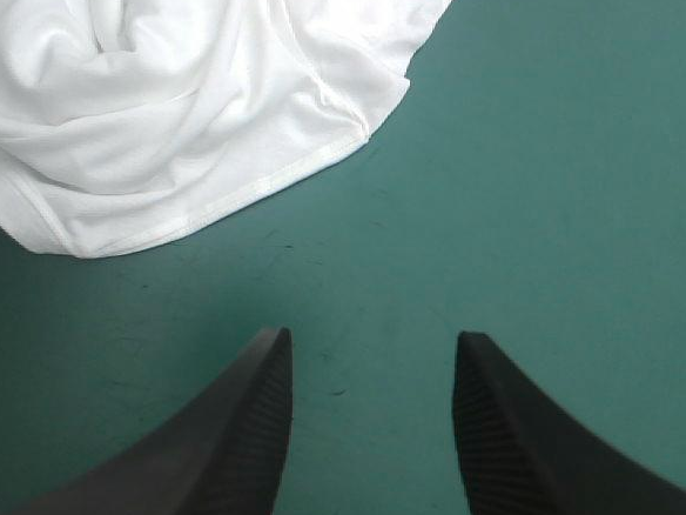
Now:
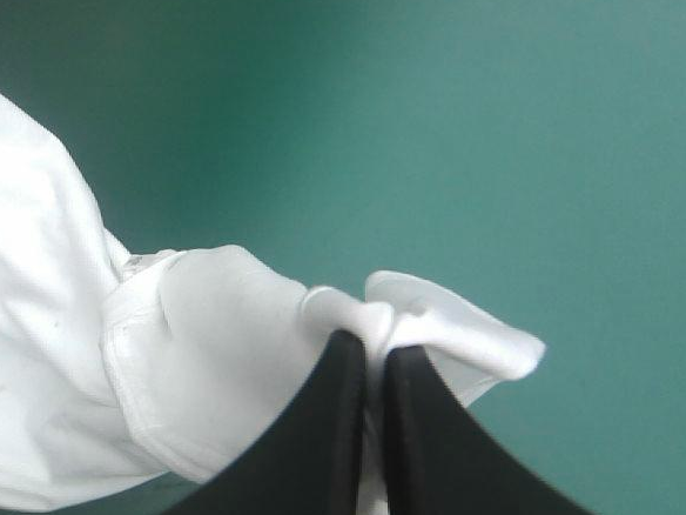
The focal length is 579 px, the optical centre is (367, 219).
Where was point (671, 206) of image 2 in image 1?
[672, 67]
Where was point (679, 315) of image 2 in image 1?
[659, 170]
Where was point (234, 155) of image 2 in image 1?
out of view
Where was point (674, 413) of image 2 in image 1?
[638, 256]
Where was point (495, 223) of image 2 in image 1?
[504, 49]
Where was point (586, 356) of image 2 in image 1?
[569, 192]
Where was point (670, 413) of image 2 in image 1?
[634, 255]
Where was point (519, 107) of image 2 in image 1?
out of view
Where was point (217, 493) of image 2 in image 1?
on the gripper
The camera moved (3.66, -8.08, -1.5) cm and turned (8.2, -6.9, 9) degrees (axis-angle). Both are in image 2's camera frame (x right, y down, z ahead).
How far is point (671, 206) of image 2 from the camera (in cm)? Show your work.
In image 1: (672, 67)
Lens distortion: small
Without the rotation = (672, 67) rotated by (-8.2, 6.9, -9) degrees = (732, 93)
Shift in y = 93 - 206 = -113 px
Pixels from centre = 93 - 219 = -126 px
Depth = (focal length · move down - pixels from centre · move ahead) / shift = (579 · (-8.08) - (-126) · (-1.5)) / (-113) = (-4678.32 - 189) / (-113) = -4867.32 / (-113) = 43.1 cm
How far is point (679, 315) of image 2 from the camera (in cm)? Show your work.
In image 1: (659, 170)
Lens distortion: small
Without the rotation = (659, 170) rotated by (-8.2, 6.9, -9) degrees = (744, 199)
Shift in y = 199 - 315 = -116 px
Pixels from centre = 199 - 219 = -20 px
Depth = (focal length · move down - pixels from centre · move ahead) / shift = (579 · (-8.08) - (-20) · (-1.5)) / (-116) = (-4678.32 - 30) / (-116) = -4708.32 / (-116) = 40.6 cm
